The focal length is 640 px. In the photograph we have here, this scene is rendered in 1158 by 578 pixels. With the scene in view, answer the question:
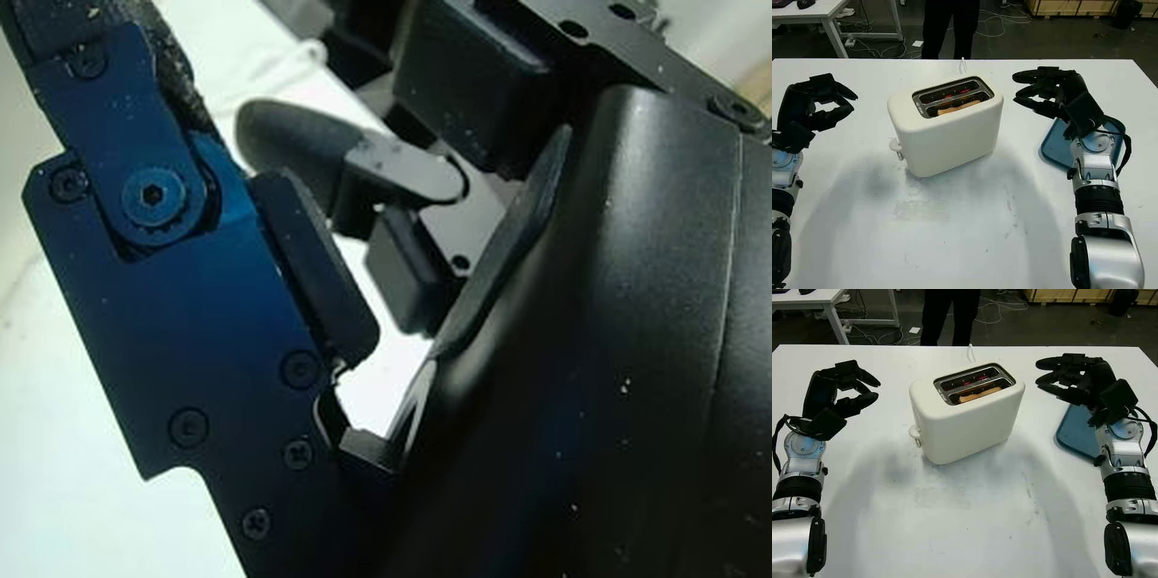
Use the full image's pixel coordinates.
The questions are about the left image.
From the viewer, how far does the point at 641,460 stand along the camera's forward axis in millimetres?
49

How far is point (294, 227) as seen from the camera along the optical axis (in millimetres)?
73

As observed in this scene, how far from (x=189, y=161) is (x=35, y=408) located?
0.205 meters

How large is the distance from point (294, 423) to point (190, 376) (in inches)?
0.48

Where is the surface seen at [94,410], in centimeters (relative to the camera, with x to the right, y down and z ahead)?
(-11.0, 4.6, 25.1)

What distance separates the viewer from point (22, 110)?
141 mm

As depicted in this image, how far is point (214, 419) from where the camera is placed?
70 millimetres

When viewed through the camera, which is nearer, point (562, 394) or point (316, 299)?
point (562, 394)

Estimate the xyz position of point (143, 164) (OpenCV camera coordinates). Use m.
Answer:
(-0.026, -0.013, 0.069)

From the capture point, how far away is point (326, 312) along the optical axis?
2.84 inches

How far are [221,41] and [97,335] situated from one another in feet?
1.454

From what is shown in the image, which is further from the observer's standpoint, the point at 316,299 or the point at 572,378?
the point at 316,299

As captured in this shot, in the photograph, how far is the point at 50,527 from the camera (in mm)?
218

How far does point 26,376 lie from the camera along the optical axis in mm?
241

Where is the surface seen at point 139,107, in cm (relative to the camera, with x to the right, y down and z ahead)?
(-2.7, -2.0, 7.0)

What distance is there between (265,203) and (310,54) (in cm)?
48.5

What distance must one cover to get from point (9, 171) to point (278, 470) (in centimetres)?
12.7

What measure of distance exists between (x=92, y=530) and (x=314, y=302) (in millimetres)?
196

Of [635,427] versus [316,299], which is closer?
[635,427]

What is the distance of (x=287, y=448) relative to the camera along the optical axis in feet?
0.227

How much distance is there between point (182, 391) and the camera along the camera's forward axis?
0.229 feet
